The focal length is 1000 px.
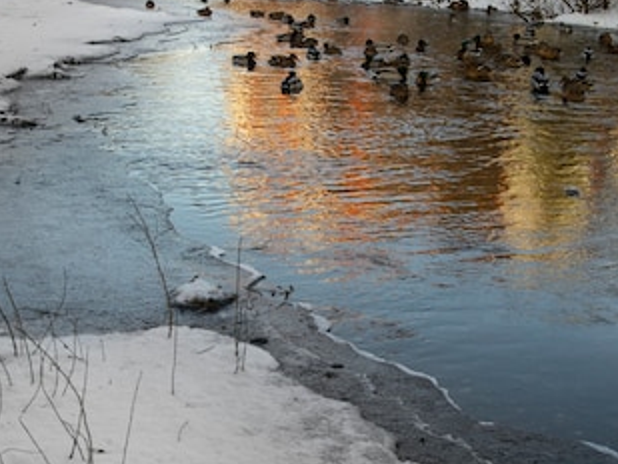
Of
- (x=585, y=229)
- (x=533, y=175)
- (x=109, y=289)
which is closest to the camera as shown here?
(x=109, y=289)

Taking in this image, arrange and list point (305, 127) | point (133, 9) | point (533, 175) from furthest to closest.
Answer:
point (133, 9), point (305, 127), point (533, 175)

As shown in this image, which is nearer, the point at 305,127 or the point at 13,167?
the point at 13,167

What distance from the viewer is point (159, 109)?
13.4m

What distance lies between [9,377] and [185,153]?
6213 millimetres

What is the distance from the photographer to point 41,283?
21.7ft

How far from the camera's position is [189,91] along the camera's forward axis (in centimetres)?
1495

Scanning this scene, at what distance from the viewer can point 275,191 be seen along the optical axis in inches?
367

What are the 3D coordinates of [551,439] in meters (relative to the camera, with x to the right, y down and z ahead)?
(1.12, 0.96, 4.55)

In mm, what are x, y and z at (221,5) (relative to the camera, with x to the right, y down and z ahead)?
(-2819, -7299, 32843)

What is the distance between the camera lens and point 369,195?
916 centimetres

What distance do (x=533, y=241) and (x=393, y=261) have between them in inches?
49.3

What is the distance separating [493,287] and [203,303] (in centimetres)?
193

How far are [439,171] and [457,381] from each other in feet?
16.9

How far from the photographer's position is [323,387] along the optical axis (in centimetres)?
509

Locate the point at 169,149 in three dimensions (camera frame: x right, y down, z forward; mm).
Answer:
(-1520, -900, 11052)

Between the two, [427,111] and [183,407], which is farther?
[427,111]

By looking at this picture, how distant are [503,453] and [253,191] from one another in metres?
5.30

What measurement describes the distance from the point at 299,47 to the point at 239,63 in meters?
2.96

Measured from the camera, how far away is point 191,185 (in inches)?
375

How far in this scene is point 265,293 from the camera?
6.54 meters

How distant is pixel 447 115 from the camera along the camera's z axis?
1336 centimetres
